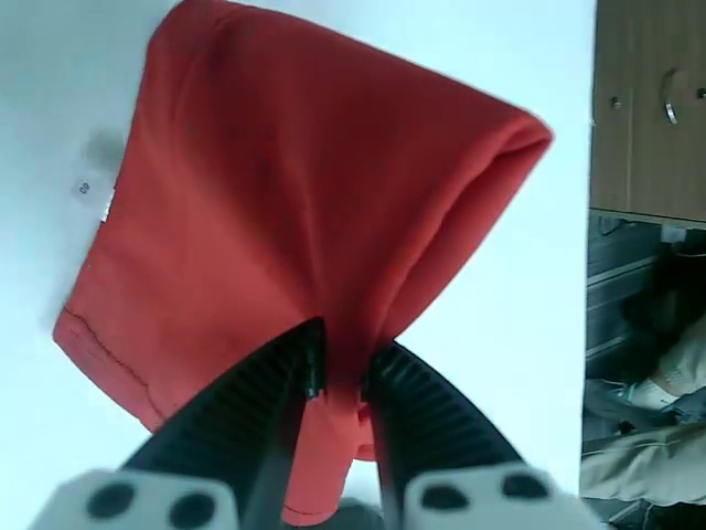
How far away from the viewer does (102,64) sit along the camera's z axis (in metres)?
0.215

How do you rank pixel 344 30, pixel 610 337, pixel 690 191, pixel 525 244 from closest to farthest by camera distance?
pixel 344 30 → pixel 525 244 → pixel 690 191 → pixel 610 337

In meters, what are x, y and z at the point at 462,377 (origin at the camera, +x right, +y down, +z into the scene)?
(0.069, 0.077, 0.344)

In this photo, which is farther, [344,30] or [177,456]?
[344,30]

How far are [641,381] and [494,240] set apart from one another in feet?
3.836

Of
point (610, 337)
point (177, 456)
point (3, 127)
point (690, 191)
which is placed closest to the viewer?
point (177, 456)

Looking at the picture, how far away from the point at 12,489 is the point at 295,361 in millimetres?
205

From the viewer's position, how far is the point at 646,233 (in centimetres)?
143.9

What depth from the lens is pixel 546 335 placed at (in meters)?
0.376

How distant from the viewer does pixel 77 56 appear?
0.690 feet

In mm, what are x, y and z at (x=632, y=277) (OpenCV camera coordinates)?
(775, 35, 1440)

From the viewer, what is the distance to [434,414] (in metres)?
0.099

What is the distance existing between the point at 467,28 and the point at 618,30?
99.8 centimetres

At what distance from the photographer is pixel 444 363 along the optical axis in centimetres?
33.4

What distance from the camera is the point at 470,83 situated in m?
0.305

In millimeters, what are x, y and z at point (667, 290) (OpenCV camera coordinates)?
(877, 73, 1439)

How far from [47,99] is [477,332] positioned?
0.275 metres

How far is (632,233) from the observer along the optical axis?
1410mm

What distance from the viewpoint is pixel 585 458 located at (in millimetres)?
1132

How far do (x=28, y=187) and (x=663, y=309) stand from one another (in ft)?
5.011

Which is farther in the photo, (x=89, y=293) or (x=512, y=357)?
(x=512, y=357)

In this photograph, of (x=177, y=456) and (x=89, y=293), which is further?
(x=89, y=293)
